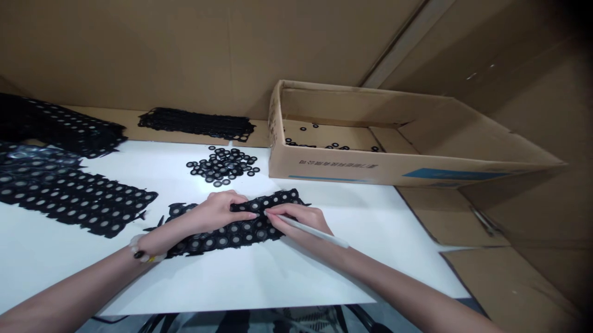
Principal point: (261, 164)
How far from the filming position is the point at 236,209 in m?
0.260

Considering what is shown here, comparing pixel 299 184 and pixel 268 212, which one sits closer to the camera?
pixel 268 212

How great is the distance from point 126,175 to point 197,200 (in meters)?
0.175

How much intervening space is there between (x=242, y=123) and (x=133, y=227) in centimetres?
42.6

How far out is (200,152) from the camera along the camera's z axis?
383 millimetres

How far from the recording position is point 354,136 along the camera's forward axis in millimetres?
466

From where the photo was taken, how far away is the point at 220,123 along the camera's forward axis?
0.458m

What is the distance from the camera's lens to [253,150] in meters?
0.405

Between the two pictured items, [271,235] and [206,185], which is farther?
[206,185]

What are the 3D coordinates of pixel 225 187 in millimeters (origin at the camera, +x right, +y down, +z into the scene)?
(-80, 67, 324)

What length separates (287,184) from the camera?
1.127 feet

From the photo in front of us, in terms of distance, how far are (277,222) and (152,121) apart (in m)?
0.487

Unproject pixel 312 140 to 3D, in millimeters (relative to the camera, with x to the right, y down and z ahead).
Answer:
(156, -99, 440)

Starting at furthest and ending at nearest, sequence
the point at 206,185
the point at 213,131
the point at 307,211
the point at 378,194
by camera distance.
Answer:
1. the point at 213,131
2. the point at 378,194
3. the point at 206,185
4. the point at 307,211

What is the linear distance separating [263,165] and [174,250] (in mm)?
273

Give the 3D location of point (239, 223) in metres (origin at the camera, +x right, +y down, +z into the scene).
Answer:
(-0.038, 0.138, 0.259)

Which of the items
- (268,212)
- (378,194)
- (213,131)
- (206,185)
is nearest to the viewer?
(268,212)

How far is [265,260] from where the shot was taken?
9.38 inches

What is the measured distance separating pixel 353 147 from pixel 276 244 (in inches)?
15.72

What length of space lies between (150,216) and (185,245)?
0.318ft

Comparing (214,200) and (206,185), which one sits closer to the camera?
(214,200)

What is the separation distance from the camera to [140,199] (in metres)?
0.284

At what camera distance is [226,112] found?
0.488 meters
